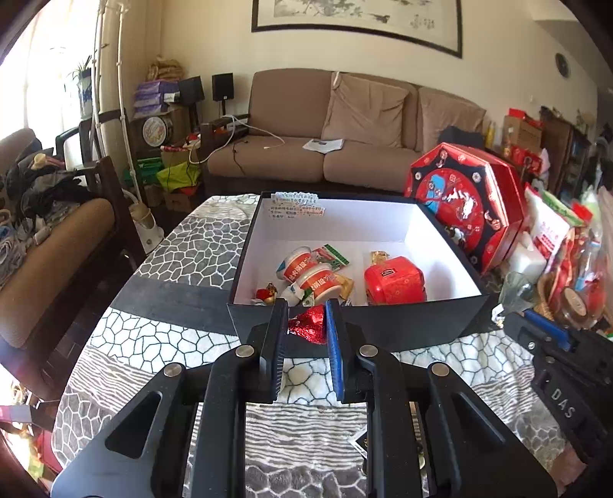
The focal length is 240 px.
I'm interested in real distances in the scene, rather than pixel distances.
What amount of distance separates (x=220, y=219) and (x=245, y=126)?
1108 mm

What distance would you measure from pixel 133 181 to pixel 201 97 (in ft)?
2.96

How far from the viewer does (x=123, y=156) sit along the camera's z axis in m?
1.32

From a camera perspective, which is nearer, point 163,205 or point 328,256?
point 328,256

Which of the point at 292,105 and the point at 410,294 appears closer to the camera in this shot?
the point at 410,294

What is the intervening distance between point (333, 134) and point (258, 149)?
52.7 centimetres

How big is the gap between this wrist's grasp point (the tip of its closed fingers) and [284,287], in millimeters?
284

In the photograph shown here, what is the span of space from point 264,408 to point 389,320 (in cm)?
18.9

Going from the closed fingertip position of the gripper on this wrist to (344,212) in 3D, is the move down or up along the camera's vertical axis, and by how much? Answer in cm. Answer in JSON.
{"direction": "up", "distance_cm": 10.7}

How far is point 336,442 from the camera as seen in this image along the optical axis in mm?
207

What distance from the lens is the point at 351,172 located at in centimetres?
108.9

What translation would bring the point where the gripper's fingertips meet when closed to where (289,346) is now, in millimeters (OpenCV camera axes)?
(-19, 91, 151)

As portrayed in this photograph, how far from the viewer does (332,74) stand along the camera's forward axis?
1262 millimetres

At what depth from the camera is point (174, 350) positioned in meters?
0.29

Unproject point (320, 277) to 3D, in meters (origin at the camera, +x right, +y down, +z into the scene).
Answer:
(0.023, 0.045, 0.349)

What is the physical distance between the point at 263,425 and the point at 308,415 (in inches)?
2.22

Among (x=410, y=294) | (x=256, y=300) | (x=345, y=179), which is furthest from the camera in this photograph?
(x=345, y=179)

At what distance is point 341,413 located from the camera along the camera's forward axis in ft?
0.79

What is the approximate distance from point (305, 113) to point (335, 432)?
162.0 cm

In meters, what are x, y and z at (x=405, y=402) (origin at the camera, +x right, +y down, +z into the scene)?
(0.028, 0.043, 0.051)

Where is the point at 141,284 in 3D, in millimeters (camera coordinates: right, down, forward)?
(-332, 78, 393)

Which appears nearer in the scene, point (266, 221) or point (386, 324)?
point (386, 324)

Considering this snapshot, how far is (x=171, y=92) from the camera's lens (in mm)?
1326

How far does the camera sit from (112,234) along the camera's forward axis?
2.413ft

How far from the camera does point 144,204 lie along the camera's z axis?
1114 millimetres

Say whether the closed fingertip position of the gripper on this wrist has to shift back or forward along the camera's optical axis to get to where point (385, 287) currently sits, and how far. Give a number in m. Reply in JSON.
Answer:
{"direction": "forward", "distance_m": 0.171}

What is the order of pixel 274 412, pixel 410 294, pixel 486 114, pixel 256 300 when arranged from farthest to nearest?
pixel 486 114 → pixel 256 300 → pixel 410 294 → pixel 274 412
